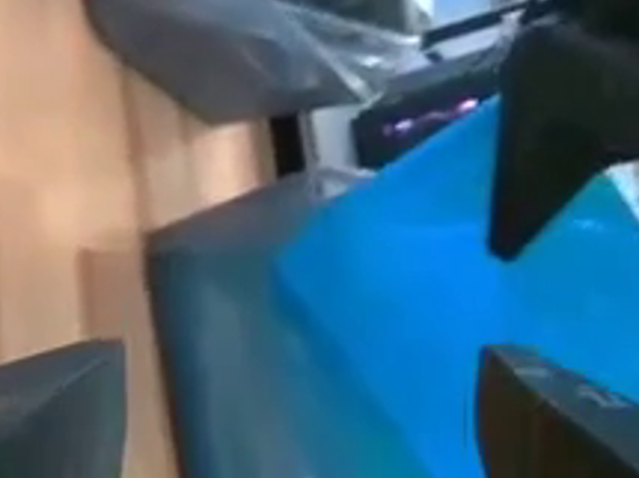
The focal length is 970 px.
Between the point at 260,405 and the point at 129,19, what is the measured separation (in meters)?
0.170

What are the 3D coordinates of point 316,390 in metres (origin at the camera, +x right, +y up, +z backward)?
(-0.002, -0.059, -0.380)

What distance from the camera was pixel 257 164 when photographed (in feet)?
1.722

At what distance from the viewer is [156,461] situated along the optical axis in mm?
387

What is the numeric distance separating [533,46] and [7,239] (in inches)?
7.39

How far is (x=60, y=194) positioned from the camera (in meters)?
0.363

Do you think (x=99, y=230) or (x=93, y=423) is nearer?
(x=93, y=423)

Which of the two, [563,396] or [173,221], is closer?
[563,396]

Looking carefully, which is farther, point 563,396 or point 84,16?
point 84,16

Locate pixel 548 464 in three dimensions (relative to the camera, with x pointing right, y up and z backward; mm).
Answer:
(20, -20, -90)

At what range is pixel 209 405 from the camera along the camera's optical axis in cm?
38.5

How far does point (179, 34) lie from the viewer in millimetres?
408

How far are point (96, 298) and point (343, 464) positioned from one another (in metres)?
0.115

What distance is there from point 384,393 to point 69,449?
11.87 inches

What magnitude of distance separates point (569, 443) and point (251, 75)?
37.4 cm

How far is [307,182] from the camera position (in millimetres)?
395

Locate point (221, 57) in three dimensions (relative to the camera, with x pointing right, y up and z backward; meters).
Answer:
(-0.045, 0.081, -0.428)

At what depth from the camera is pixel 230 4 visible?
1.300 feet

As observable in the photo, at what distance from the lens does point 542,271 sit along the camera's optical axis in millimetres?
354

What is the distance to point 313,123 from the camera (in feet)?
1.762

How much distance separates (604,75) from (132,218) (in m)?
0.199
